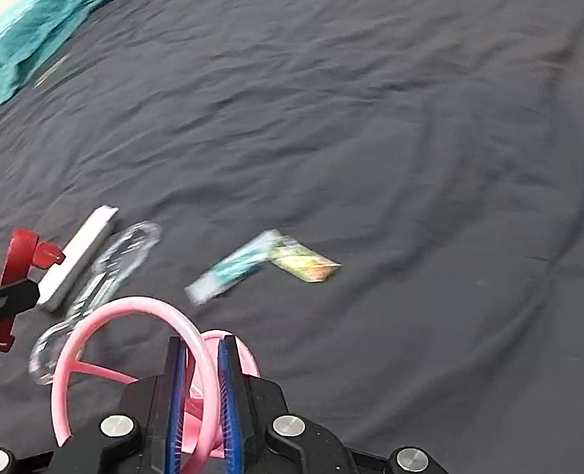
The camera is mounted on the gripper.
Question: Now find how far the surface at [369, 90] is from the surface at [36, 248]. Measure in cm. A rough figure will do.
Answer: As the crow flies, the surface at [36, 248] to the surface at [369, 90] is 34 centimetres.

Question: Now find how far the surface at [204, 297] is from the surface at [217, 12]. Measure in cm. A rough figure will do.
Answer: As the crow flies, the surface at [217, 12] to the surface at [204, 297] is 65 centimetres.

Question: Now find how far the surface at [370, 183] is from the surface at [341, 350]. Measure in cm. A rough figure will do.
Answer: As the crow flies, the surface at [341, 350] to the surface at [370, 183] is 14 centimetres.

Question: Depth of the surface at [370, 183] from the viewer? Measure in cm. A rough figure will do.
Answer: From where the picture was taken, the surface at [370, 183] is about 31 centimetres away.

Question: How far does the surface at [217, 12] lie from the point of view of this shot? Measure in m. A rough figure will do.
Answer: The distance from the camera to the surface at [217, 12] is 0.71 metres.

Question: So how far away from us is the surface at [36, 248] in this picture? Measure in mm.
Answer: From where the picture was taken, the surface at [36, 248] is about 187 millimetres away.

